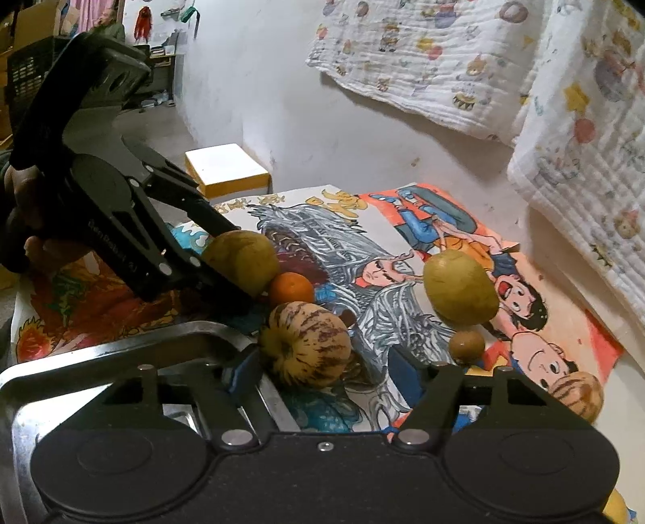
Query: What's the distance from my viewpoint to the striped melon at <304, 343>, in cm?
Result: 15.2 cm.
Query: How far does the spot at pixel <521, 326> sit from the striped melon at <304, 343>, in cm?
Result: 23.0 cm.
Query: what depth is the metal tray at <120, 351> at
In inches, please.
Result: 5.9 in.
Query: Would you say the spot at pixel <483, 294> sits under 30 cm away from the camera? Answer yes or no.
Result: Yes.
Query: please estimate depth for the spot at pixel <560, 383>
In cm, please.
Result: 18.0 cm.
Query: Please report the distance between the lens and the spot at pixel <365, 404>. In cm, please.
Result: 17.5 cm.
